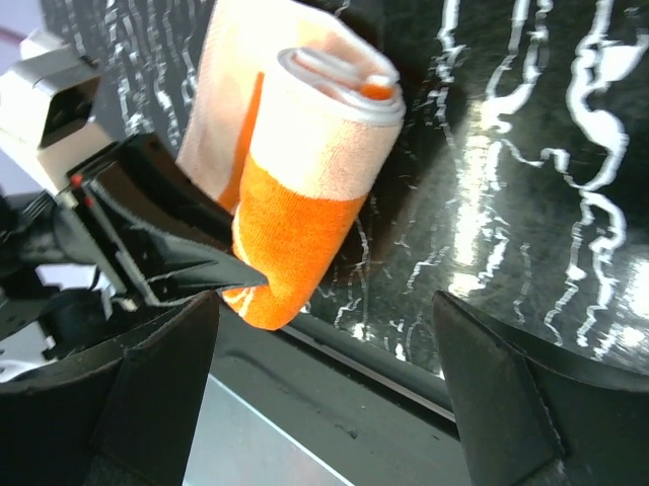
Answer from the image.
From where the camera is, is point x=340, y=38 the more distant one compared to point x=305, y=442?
nope
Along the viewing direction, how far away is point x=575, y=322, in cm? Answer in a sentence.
The distance from the camera to point x=575, y=322 is 20.6 cm.
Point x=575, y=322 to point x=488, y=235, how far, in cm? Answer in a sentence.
The actual distance between point x=575, y=322 and point x=488, y=235 is close to 6.3 cm.
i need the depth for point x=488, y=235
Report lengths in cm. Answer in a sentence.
In camera coordinates, point x=488, y=235 has a depth of 22.4 cm.
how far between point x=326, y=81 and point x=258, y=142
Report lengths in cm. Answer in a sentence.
The segment joining point x=326, y=81 and point x=258, y=142 has a length of 5.1 cm.
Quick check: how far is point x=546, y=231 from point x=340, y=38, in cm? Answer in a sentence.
The distance of point x=546, y=231 from point x=340, y=38 is about 15.6 cm.
